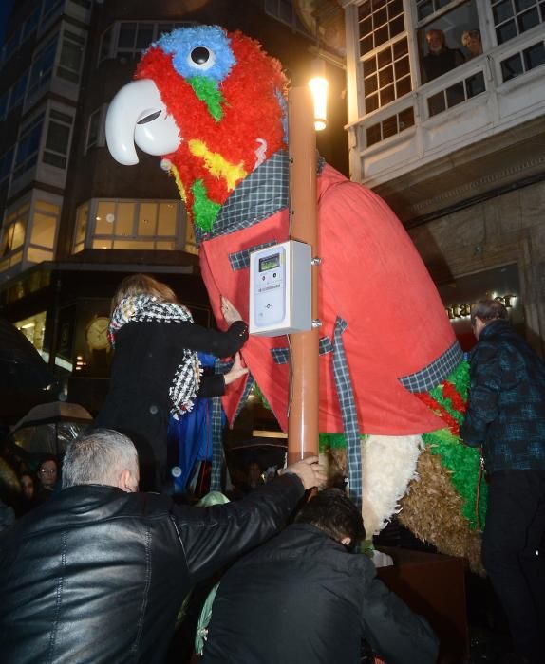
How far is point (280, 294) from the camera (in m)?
1.885
